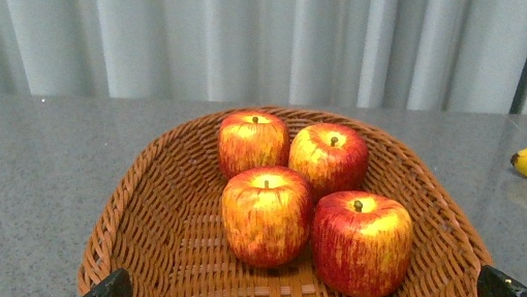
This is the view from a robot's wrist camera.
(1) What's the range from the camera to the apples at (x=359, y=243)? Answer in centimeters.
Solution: 25.1 centimetres.
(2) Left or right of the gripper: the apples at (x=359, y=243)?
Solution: Right.
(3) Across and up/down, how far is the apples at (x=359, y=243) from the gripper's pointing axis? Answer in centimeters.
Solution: 5.2 centimetres right / 8.6 centimetres down.
